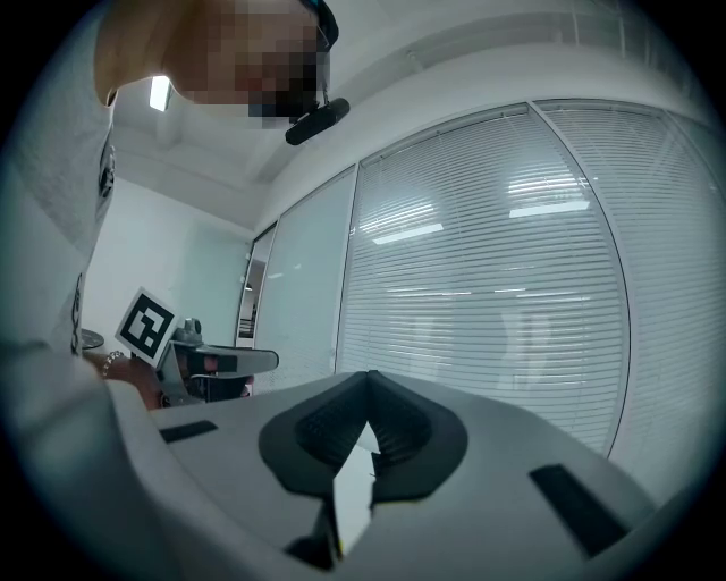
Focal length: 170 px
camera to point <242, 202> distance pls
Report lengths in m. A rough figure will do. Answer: That's 2.08 meters.
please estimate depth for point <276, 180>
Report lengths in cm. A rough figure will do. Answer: 217 centimeters from the camera.
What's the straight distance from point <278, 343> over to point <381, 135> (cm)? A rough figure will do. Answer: Around 162 centimeters, point to point.
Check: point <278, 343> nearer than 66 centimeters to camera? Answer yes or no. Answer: No
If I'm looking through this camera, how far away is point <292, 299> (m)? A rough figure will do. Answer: Its depth is about 1.11 meters.
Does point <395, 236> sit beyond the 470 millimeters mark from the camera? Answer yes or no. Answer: Yes
